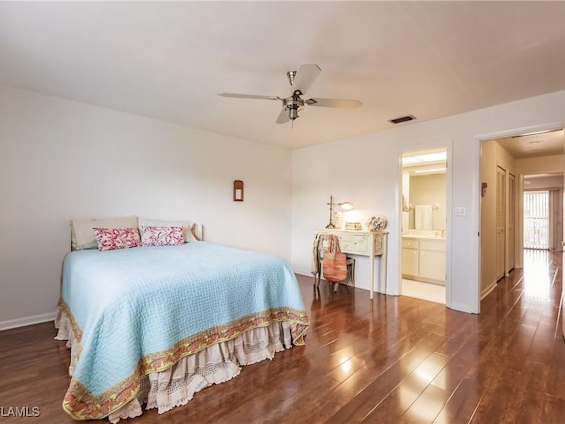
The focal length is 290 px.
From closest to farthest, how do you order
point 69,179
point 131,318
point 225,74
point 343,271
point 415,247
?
point 131,318
point 225,74
point 69,179
point 343,271
point 415,247

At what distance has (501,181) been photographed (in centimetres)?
518

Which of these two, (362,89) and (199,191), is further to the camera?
(199,191)

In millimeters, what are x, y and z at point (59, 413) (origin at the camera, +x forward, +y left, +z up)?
(1758, 1307, -1181)

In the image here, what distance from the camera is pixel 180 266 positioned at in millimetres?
2298

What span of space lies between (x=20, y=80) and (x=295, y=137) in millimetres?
3397

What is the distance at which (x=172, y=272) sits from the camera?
2.11 m

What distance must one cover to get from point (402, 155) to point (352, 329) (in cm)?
261

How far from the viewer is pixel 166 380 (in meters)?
1.84

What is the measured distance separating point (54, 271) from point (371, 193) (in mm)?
4239

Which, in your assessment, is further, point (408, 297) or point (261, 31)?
point (408, 297)

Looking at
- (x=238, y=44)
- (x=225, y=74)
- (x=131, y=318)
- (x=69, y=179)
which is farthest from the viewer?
(x=69, y=179)

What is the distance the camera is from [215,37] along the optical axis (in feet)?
6.93

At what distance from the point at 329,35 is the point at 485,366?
273cm

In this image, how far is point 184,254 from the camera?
9.46ft

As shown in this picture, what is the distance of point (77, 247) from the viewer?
10.6 feet

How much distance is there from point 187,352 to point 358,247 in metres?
3.01

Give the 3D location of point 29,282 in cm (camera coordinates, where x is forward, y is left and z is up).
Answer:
(319, 268, -75)

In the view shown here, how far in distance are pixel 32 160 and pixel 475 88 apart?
183 inches

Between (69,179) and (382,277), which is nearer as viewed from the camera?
(69,179)

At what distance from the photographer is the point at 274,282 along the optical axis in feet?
8.42

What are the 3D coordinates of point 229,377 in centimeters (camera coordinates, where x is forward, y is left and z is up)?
(210, 37, -117)

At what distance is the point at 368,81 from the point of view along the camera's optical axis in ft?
9.06
